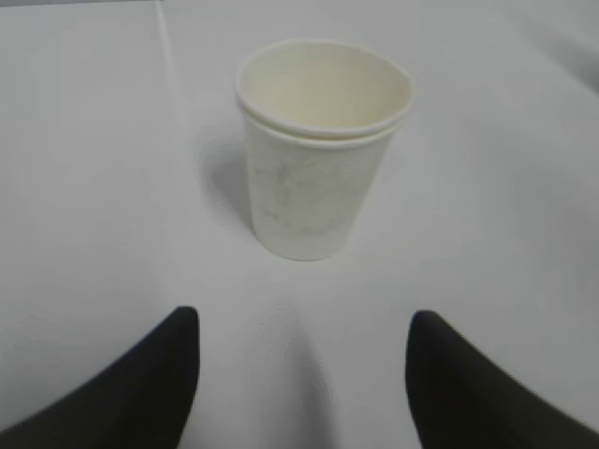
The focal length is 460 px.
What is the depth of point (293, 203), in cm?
19.0
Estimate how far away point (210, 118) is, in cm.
30.0
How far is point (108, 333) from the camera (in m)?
0.19
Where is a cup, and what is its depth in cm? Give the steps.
Pixel: (325, 103)
Endpoints: (255, 231), (345, 44)
Size in the image = √((345 - 255)² + (231 - 44)²) = 208 px
Real size ≈ 9.6 cm
Depth = focal length × real size / size in the image = 460 × 9.6 / 208 = 21.2 cm
